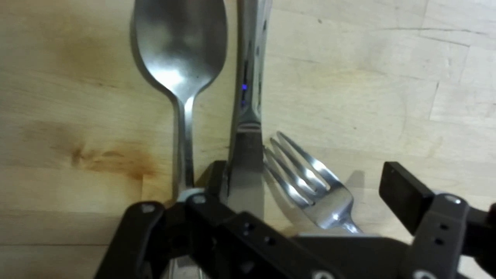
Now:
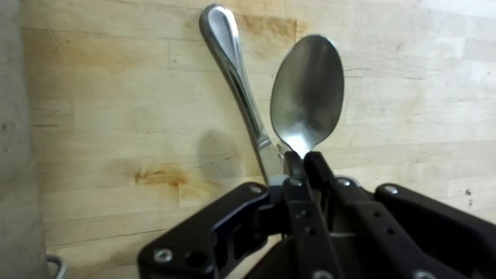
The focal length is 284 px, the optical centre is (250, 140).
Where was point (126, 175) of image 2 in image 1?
[57, 150]
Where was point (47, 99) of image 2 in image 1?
out of view
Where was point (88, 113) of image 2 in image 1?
[0, 37]
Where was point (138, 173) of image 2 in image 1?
[77, 149]
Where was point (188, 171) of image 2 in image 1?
[161, 158]
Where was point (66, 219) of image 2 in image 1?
out of view
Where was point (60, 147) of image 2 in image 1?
out of view
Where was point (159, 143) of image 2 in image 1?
[117, 106]
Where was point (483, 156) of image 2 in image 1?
out of view
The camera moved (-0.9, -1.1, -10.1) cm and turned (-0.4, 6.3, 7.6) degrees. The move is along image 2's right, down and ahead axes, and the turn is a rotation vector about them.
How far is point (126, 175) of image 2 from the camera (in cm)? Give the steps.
Same point in image 1: (57, 150)
Lens distortion: small
Without the rotation = (57, 150) rotated by (0.4, -6.3, -7.6) degrees = (11, 179)
Parallax in x = 11 - 126 = -115 px
Pixels from centre = 11 - 250 = -239 px
Depth = (focal length · move right - pixels from centre · move ahead) / parallax = (284 · (-0.9) - (-239) · (-10.1)) / (-115) = (-255.6 - 2413.9) / (-115) = -2669.5 / (-115) = 23.2 cm
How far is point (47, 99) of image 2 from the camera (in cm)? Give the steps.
Same point in image 1: out of view, so can't triangulate
Estimated depth ≈ 20.5 cm
